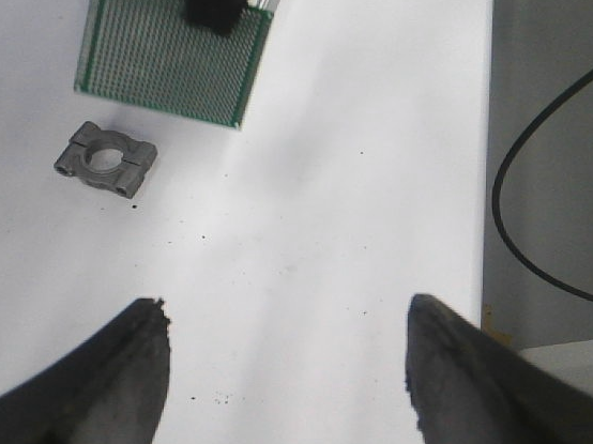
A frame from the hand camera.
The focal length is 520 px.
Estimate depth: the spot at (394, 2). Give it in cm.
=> 44.3 centimetres
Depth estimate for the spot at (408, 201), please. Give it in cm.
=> 33.9 centimetres
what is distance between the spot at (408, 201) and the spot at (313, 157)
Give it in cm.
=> 6.9 centimetres
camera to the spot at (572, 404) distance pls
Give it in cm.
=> 7.4 centimetres
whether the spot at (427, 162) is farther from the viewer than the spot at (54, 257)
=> Yep
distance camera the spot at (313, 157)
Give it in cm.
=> 35.1 centimetres
